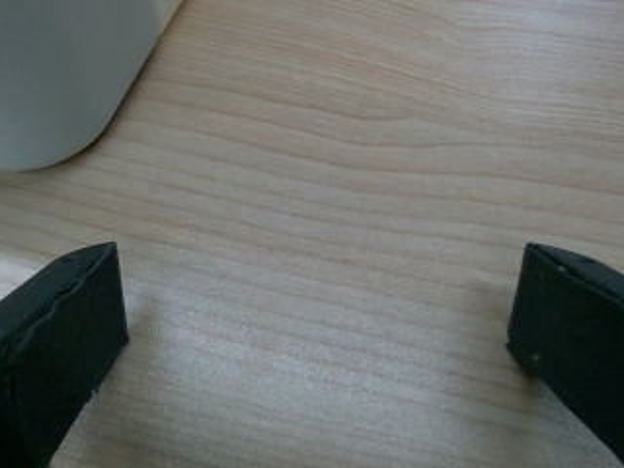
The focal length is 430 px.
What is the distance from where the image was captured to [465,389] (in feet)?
0.314

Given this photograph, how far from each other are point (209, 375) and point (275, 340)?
0.017 metres

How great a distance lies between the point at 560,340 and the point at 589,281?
0.040 ft

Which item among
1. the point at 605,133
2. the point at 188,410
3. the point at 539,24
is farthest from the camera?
the point at 539,24

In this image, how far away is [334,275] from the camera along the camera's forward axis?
10.6cm

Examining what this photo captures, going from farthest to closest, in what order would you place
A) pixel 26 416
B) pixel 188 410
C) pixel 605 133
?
pixel 605 133, pixel 188 410, pixel 26 416

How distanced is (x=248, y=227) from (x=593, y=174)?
0.099 metres

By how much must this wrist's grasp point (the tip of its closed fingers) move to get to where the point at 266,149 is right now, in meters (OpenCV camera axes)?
(-0.014, -0.031, 0.010)

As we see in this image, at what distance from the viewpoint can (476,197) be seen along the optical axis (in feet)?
0.393

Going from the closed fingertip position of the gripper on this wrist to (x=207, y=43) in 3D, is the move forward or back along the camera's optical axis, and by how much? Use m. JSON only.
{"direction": "forward", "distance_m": 0.028}

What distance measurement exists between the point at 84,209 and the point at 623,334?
0.383 ft

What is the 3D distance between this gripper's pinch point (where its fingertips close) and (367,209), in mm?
20

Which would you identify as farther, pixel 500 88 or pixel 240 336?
pixel 500 88

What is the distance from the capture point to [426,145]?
4.99 inches

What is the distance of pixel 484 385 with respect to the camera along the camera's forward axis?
0.097 metres

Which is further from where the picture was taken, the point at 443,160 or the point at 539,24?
the point at 539,24

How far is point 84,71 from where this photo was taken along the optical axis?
103mm

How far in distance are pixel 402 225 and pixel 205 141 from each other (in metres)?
0.061

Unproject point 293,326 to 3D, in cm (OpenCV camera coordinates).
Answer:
(-0.4, 2.2, 9.9)

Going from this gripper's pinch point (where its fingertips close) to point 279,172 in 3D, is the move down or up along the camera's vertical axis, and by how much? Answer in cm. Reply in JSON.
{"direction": "up", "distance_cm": 2.4}

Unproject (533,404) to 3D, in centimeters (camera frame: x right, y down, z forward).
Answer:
(4.8, 3.7, 9.5)

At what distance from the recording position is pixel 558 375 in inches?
3.02

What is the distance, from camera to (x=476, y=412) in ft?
0.308

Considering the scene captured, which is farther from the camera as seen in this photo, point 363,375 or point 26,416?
point 363,375

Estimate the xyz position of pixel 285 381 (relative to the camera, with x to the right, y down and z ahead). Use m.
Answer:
(-0.006, 0.033, 0.093)

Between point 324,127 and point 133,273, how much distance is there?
0.068 meters

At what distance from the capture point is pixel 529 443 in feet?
0.301
